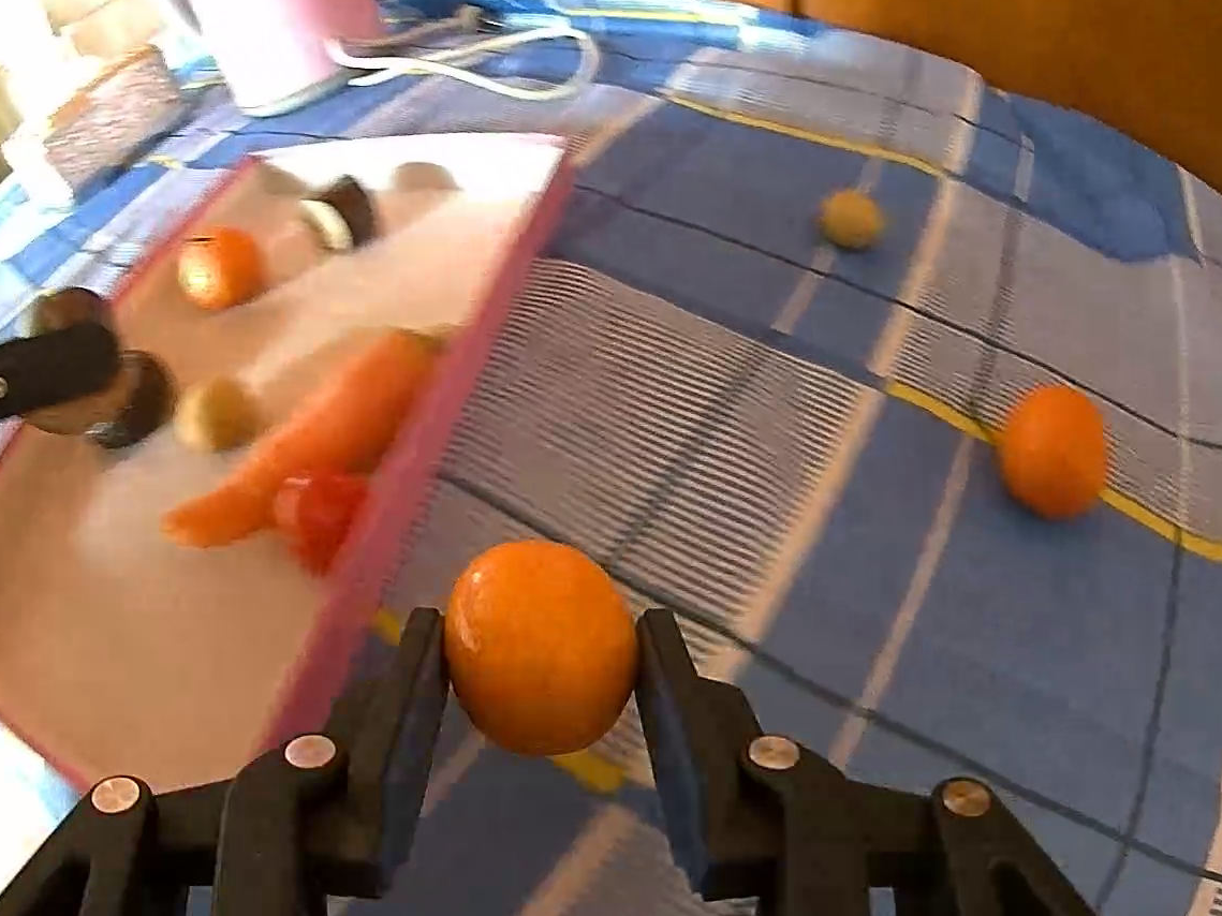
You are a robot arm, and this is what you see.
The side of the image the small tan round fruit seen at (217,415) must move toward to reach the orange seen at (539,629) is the right.
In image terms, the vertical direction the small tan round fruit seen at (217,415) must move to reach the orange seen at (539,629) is down.
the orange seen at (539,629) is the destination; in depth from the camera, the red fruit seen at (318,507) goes closer
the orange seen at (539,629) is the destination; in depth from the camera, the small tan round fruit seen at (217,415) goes closer
